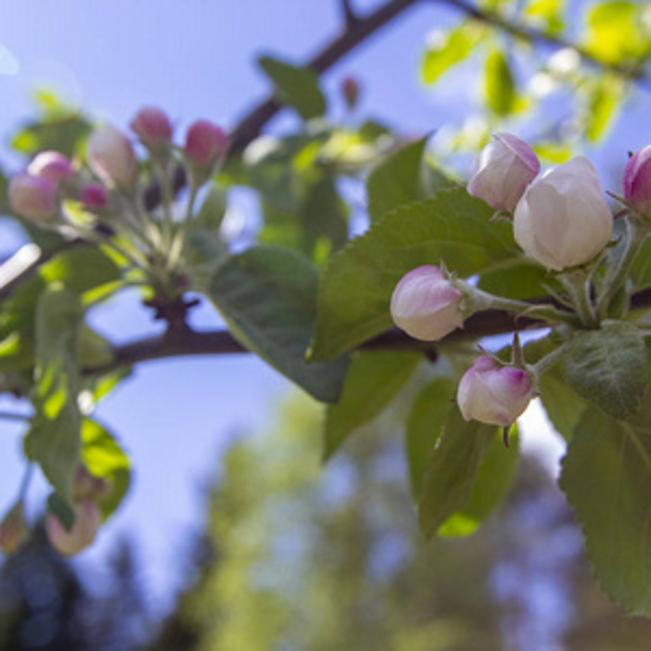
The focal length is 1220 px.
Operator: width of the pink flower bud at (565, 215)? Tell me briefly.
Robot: About 0.7 inches, judging by the image.
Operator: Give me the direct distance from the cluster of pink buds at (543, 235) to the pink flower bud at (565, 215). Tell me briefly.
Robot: 0.2 inches or so.
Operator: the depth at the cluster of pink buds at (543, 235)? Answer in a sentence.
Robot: It's about 7.3 inches away.
